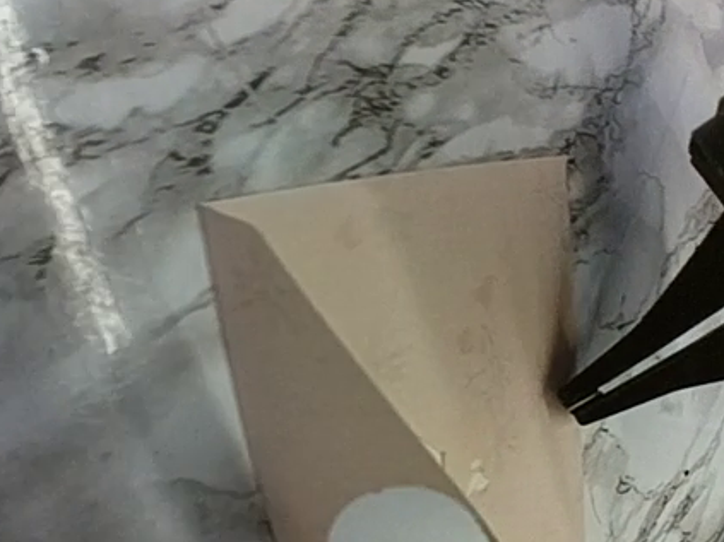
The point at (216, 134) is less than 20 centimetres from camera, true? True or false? true
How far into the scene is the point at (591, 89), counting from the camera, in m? 0.179
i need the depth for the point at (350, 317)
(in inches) 5.1
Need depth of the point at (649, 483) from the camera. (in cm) 21.9
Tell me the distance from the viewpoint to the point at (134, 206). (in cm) 10.2
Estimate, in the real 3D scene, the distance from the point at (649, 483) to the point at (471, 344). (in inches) 5.5
